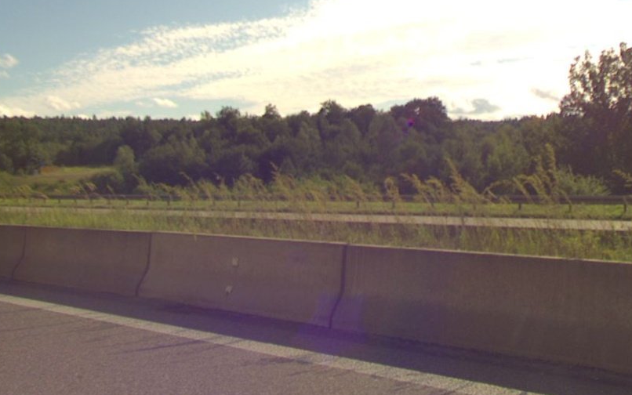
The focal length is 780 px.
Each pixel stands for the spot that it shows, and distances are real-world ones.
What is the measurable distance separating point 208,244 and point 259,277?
39.8 inches

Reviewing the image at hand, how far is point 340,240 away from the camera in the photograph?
9.08 meters

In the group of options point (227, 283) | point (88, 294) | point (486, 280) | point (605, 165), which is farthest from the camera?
point (605, 165)

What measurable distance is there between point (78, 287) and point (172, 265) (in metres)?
2.01

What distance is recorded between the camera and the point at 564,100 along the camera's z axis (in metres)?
71.4

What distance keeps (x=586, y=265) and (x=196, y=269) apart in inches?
202

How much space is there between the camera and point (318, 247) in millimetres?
8466

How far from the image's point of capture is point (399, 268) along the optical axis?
7.70 meters

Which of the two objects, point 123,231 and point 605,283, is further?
point 123,231

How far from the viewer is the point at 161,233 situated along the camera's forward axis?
10.5m

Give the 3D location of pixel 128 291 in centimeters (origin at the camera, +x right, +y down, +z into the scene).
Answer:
(-246, 121, 1056)

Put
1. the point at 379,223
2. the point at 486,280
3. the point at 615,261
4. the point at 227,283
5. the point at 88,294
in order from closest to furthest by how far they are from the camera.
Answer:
the point at 615,261 → the point at 486,280 → the point at 227,283 → the point at 379,223 → the point at 88,294

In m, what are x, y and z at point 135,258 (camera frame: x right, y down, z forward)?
(-2.43, 0.80, 10.77)

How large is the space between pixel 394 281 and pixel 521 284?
1401mm

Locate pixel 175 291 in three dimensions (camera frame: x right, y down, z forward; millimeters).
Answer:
(-1759, 1141, 10000)

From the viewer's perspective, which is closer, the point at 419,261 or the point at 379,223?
the point at 419,261

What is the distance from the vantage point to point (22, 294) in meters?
11.0

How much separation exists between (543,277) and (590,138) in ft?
202

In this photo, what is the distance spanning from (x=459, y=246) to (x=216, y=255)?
3.21m

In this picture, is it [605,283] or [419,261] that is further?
[419,261]

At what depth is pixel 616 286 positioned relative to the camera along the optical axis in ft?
20.4

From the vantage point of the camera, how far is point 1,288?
38.6 ft

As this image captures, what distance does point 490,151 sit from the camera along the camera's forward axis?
248 ft
